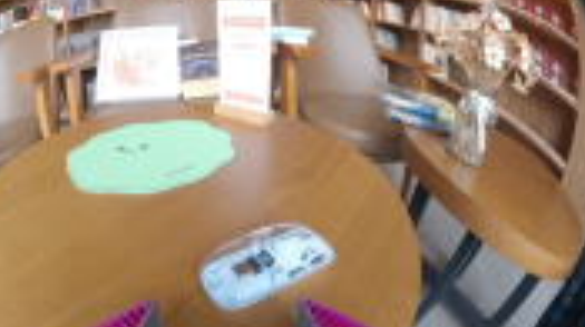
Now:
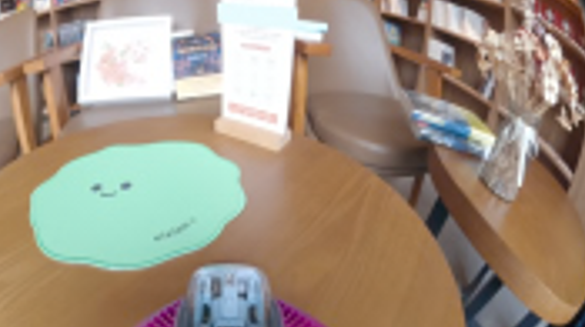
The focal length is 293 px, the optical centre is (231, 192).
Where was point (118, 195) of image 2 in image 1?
[138, 152]
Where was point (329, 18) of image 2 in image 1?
[317, 24]
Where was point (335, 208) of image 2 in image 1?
[304, 159]
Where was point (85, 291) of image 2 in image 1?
[112, 207]
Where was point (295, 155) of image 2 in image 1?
[277, 127]
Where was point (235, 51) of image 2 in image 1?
[228, 50]
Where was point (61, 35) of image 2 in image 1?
[73, 44]
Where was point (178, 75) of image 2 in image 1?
[185, 78]
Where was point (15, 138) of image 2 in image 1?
[37, 130]
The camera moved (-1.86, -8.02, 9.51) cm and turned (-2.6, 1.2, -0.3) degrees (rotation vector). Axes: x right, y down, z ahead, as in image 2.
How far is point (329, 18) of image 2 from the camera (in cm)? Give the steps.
In image 1: (317, 24)
Lens distortion: too large to triangulate
Depth by eye ~ 90.4 cm
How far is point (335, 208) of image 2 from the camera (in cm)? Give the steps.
In image 1: (304, 159)
Lens distortion: too large to triangulate
Depth by eye ~ 30.2 cm
